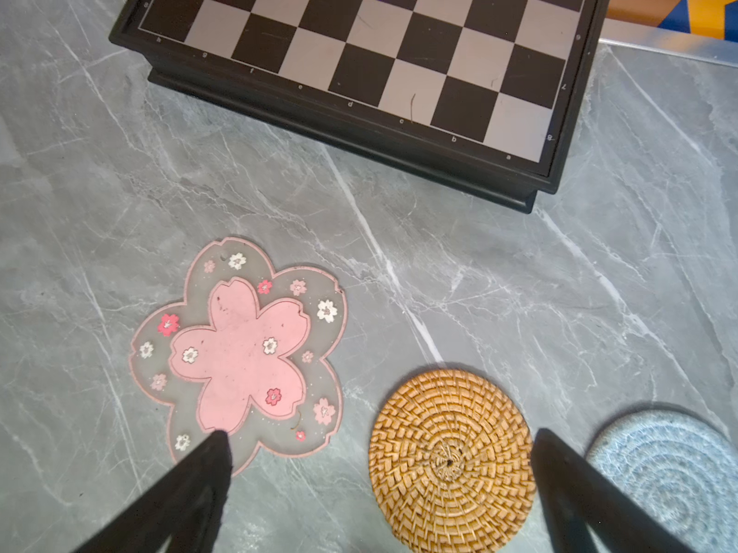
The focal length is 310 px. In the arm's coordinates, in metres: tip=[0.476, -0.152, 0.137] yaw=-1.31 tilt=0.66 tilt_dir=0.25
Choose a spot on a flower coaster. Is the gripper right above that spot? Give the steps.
Flower coaster: at (231, 350)
Going straight down, the gripper lands at: (382, 385)
Gap right in the picture ~ -0.106 m
Gap up in the picture ~ 0.022 m
Picture right, in the arm's axes = (cos(yaw), sin(yaw)) = (cos(-1.31), sin(-1.31)) = (0.258, -0.966)
Picture up, in the arm's axes = (-sin(yaw), cos(yaw)) = (0.966, 0.258)
Move = gap right * picture right + gap up * picture up = -0.106 * (0.258, -0.966) + 0.022 * (0.966, 0.258) = (-0.006, 0.108) m
Target = tip + move = (0.476, -0.152) + (-0.006, 0.108) = (0.470, -0.044) m
Distance to move = sqrt((-0.006)**2 + 0.108**2) = 0.108 m
Lined up (within 0.02 m)? 0.108 >= 0.02, so no
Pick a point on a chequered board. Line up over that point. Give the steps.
Chequered board: at (458, 66)
Going straight down, the gripper lands at: (382, 385)
Gap right in the picture ~ 0.050 m
Gap up in the picture ~ 0.196 m
Picture right, in the arm's axes = (cos(yaw), sin(yaw)) = (cos(-1.31), sin(-1.31)) = (0.258, -0.966)
Picture up, in the arm's axes = (-sin(yaw), cos(yaw)) = (0.966, 0.258)
Move = gap right * picture right + gap up * picture up = 0.050 * (0.258, -0.966) + 0.196 * (0.966, 0.258) = (0.202, 0.002) m
Target = tip + move = (0.476, -0.152) + (0.202, 0.002) = (0.678, -0.150) m
Distance to move = sqrt(0.202**2 + 0.002**2) = 0.202 m
Already lined up (within 0.02 m)? 0.202 >= 0.02, so no
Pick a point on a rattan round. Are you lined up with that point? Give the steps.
Rattan round: at (449, 452)
Going straight down, the gripper lands at: (382, 385)
Gap right in the picture ~ 0.044 m
Gap up in the picture ~ -0.039 m
Picture right, in the arm's axes = (cos(yaw), sin(yaw)) = (cos(-1.31), sin(-1.31)) = (0.258, -0.966)
Picture up, in the arm's axes = (-sin(yaw), cos(yaw)) = (0.966, 0.258)
Move = gap right * picture right + gap up * picture up = 0.044 * (0.258, -0.966) + (-0.039) * (0.966, 0.258) = (-0.026, -0.053) m
Target = tip + move = (0.476, -0.152) + (-0.026, -0.053) = (0.450, -0.205) m
Distance to move = sqrt((-0.026)**2 + (-0.053)**2) = 0.059 m
Lined up (within 0.02 m)? 0.059 >= 0.02, so no
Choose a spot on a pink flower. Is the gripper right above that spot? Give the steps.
Pink flower: at (323, 409)
Going straight down, the gripper lands at: (382, 385)
Gap right in the picture ~ -0.040 m
Gap up in the picture ~ -0.015 m
Picture right, in the arm's axes = (cos(yaw), sin(yaw)) = (cos(-1.31), sin(-1.31)) = (0.258, -0.966)
Picture up, in the arm's axes = (-sin(yaw), cos(yaw)) = (0.966, 0.258)
Move = gap right * picture right + gap up * picture up = -0.040 * (0.258, -0.966) + (-0.015) * (0.966, 0.258) = (-0.025, 0.035) m
Target = tip + move = (0.476, -0.152) + (-0.025, 0.035) = (0.451, -0.117) m
Distance to move = sqrt((-0.025)**2 + 0.035**2) = 0.043 m
Lined up (within 0.02 m)? 0.043 >= 0.02, so no
